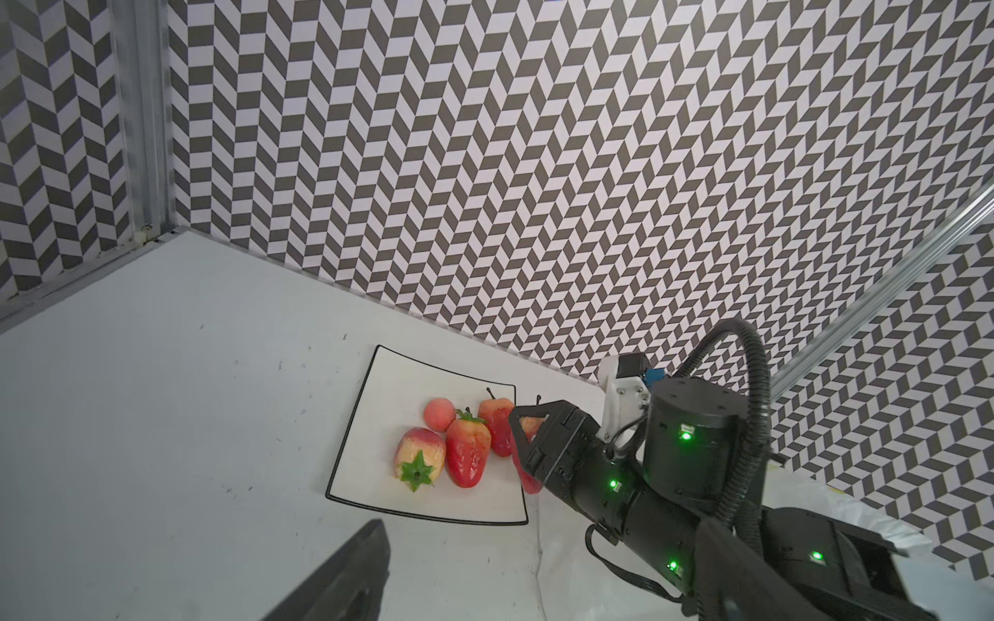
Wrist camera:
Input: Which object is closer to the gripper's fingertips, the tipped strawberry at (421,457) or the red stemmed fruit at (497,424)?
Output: the tipped strawberry
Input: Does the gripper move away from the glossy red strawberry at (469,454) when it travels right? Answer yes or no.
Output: yes
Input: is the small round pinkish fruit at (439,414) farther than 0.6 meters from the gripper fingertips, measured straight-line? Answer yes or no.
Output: no
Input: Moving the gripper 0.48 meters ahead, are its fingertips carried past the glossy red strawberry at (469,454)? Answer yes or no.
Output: yes
